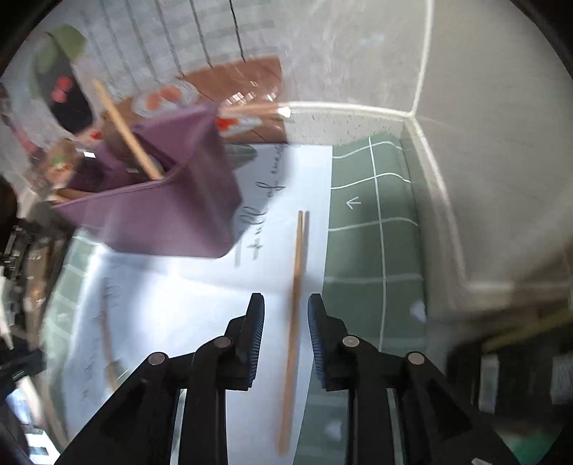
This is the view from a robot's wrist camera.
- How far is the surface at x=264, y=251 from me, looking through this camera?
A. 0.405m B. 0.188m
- B
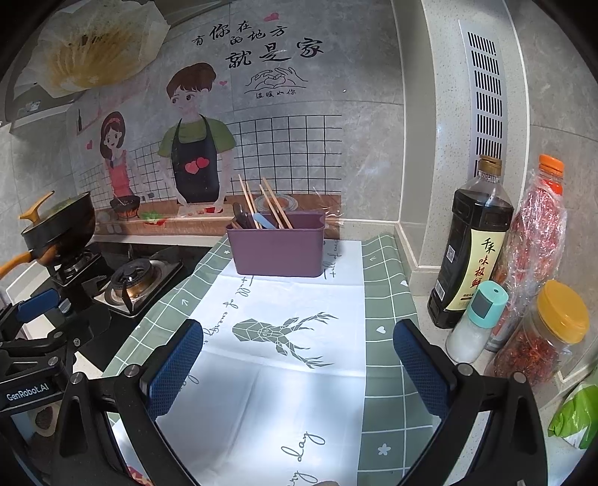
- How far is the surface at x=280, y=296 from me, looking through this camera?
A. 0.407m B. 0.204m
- A
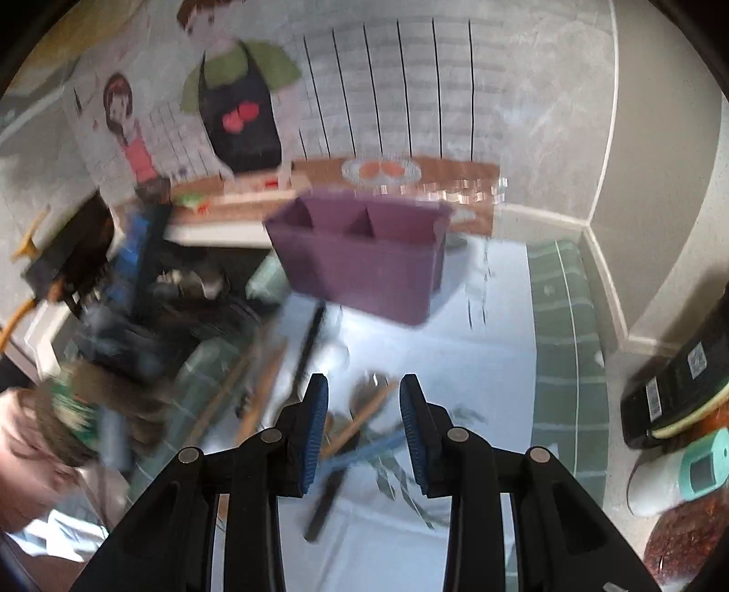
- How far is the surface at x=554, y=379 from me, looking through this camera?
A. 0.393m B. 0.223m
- B
